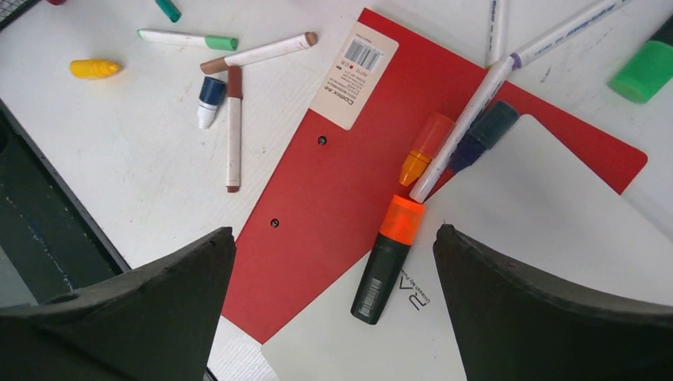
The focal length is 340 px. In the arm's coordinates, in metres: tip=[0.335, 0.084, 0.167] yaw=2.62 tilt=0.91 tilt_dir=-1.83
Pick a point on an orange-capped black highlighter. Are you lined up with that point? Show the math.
Orange-capped black highlighter: pixel (388, 258)
Spot straight below the gripper: (387, 213)
Error right in the image: about 0.002 m
Error up in the image: about -0.033 m
Image right, in the arm's axes = (cos(yaw), sin(yaw)) = (cos(2.62), sin(2.62)) = (-0.867, 0.498)
Image up, in the arm's axes = (-sin(yaw), cos(yaw)) = (-0.498, -0.867)
Move = error right * image right + error up * image up = 0.002 * (-0.867, 0.498) + (-0.033) * (-0.498, -0.867) = (0.015, 0.030) m
Target = tip + move = (0.335, 0.084) + (0.015, 0.030) = (0.350, 0.114) m
Length of the move = sqrt(0.015^2 + 0.030^2) = 0.034 m
Lined up (within 0.02 m)? 0.034 >= 0.02, so no
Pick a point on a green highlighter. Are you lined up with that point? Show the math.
Green highlighter: pixel (644, 71)
Spot straight below the gripper: (387, 213)
Error right in the image: about 0.167 m
Error up in the image: about 0.096 m
Image right, in the arm's axes = (cos(yaw), sin(yaw)) = (cos(2.62), sin(2.62)) = (-0.867, 0.498)
Image up, in the arm's axes = (-sin(yaw), cos(yaw)) = (-0.498, -0.867)
Move = error right * image right + error up * image up = 0.167 * (-0.867, 0.498) + 0.096 * (-0.498, -0.867) = (-0.193, 0.000) m
Target = tip + move = (0.335, 0.084) + (-0.193, 0.000) = (0.142, 0.084) m
Length of the move = sqrt((-0.193)^2 + 0.000^2) = 0.193 m
Lined up (within 0.02 m)? 0.193 >= 0.02, so no
